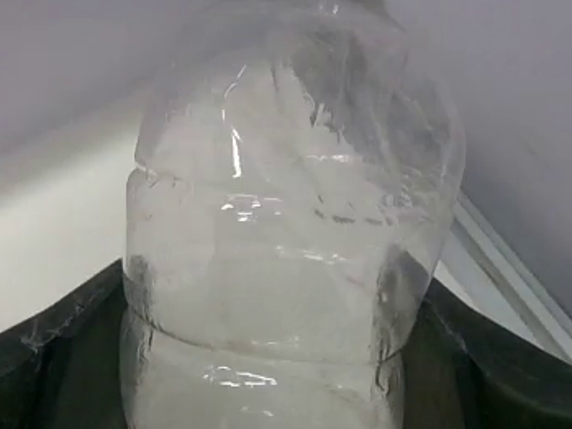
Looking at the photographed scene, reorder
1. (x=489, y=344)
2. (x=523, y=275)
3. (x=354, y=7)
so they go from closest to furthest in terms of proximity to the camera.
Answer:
(x=489, y=344) < (x=354, y=7) < (x=523, y=275)

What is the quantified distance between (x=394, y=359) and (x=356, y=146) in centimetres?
3.7

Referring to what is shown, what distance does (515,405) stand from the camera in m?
0.067

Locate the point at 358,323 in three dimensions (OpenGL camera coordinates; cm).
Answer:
(1.2, -1.8, -10.8)

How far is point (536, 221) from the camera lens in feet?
1.501

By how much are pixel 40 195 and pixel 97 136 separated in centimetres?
7.4

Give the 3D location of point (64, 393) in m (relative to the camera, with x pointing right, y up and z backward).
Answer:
(-0.032, -0.026, -0.093)

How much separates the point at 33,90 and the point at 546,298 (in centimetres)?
41.1

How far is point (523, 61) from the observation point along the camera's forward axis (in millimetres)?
384

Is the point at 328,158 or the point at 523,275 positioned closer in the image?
the point at 328,158

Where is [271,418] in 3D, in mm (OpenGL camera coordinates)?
(-2, -33, -106)

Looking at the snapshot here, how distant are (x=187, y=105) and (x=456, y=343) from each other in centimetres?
5.6

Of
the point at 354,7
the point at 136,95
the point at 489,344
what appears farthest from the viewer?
the point at 136,95

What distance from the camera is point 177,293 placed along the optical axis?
108mm

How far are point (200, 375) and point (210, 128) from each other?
0.133 ft

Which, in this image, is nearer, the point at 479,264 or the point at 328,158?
the point at 328,158

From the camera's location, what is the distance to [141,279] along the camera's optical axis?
11.1 centimetres

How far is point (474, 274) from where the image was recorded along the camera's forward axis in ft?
1.556

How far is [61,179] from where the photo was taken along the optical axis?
0.562 m

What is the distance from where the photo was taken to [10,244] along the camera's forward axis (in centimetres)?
54.5

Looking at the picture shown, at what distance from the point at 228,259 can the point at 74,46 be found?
1.388 ft

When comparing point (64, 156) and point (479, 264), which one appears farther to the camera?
point (64, 156)

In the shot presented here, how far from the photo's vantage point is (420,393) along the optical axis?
105 mm
